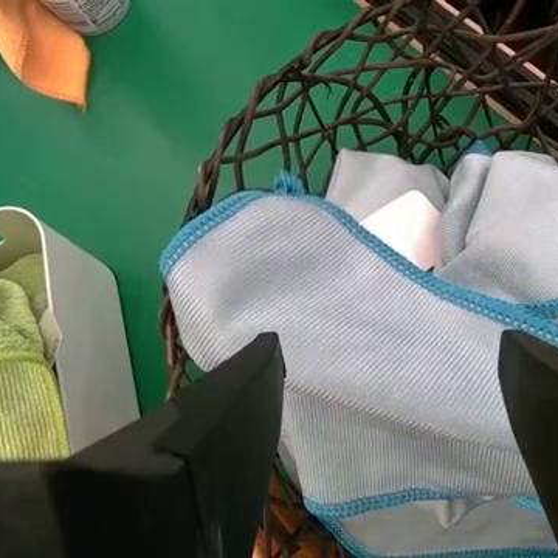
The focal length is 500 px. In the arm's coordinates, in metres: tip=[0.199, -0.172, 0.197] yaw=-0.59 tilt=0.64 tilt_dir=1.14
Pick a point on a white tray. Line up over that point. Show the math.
White tray: at (79, 303)
Where the gripper would land: (394, 382)
Error right in the image ≈ -0.170 m
Error up in the image ≈ 0.050 m
Image right, in the arm's axes = (cos(yaw), sin(yaw)) = (cos(-0.59), sin(-0.59)) = (0.831, -0.556)
Image up, in the arm's axes = (-sin(yaw), cos(yaw)) = (0.556, 0.831)
Move = error right × image right + error up × image up = -0.170 × (0.831, -0.556) + 0.050 × (0.556, 0.831) = (-0.113, 0.136) m
Target = tip + move = (0.199, -0.172) + (-0.113, 0.136) = (0.086, -0.036) m
Distance to move = √((-0.113)² + 0.136²) = 0.177 m
Lined up to begin with (within 0.02 m)? 0.177 ≥ 0.02, so no
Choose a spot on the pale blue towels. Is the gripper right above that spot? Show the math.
Pale blue towels: at (436, 334)
Where the gripper would land: (394, 382)
Error right in the image ≈ 0.014 m
Error up in the image ≈ 0.015 m
Image right, in the arm's axes = (cos(yaw), sin(yaw)) = (cos(-0.59), sin(-0.59)) = (0.831, -0.556)
Image up, in the arm's axes = (-sin(yaw), cos(yaw)) = (0.556, 0.831)
Move = error right × image right + error up × image up = 0.014 × (0.831, -0.556) + 0.015 × (0.556, 0.831) = (0.020, 0.005) m
Target = tip + move = (0.199, -0.172) + (0.020, 0.005) = (0.219, -0.167) m
Distance to move = √(0.020² + 0.005²) = 0.021 m
Lined up (within 0.02 m)? 0.021 ≥ 0.02, so no
